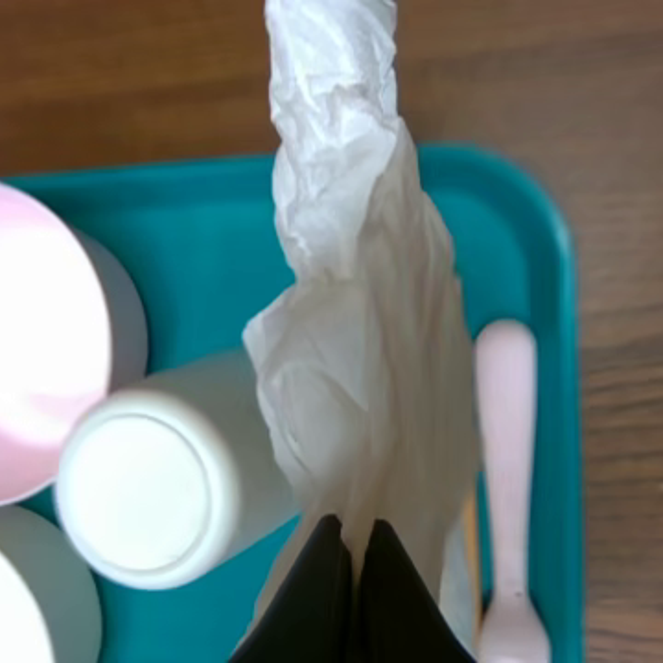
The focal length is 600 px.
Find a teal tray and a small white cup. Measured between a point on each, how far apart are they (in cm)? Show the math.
Teal tray: pixel (179, 214), depth: about 24.7 cm
Small white cup: pixel (172, 485), depth: about 16.0 cm
Difference across the image: about 9.3 cm
Depth difference = 24.7 - 16.0 = 8.7 cm
Total distance = sqrt(difference across the image^2 + depth difference^2) = sqrt(9.3^2 + 8.7^2) = 12.7 cm
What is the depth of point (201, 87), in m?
0.248
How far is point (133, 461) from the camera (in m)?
0.162
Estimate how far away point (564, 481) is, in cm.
21.0
